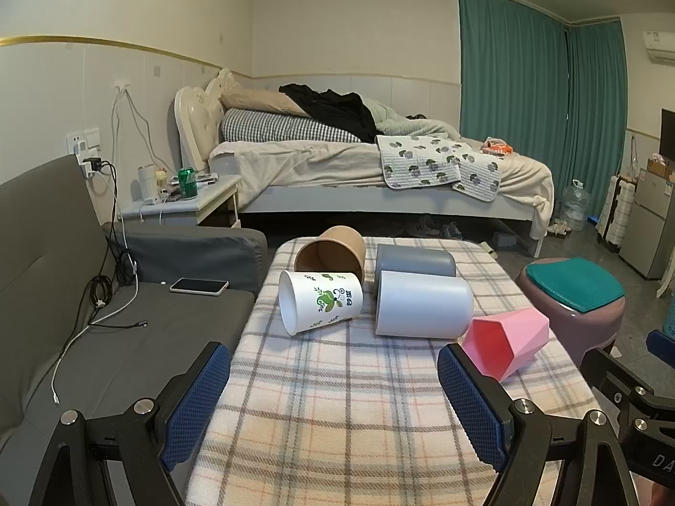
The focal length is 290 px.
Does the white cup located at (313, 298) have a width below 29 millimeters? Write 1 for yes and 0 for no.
0

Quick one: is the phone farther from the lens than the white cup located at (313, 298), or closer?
farther

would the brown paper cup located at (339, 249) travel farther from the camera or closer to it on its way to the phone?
farther

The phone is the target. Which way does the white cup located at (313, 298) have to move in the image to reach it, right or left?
left

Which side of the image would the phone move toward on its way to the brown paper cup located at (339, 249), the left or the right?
right

